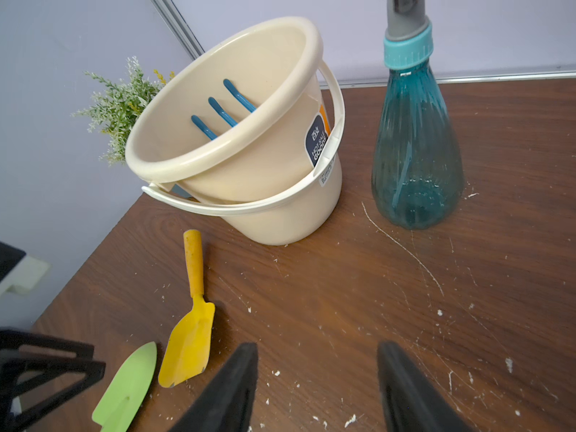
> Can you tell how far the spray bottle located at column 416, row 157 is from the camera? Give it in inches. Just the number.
8.2
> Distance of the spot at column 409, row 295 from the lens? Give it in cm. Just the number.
24.3
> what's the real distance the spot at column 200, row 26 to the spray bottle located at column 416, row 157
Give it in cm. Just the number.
64.2
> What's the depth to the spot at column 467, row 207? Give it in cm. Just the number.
26.4
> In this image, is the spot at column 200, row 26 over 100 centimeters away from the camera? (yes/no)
No.
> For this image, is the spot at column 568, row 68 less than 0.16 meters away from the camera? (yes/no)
No.
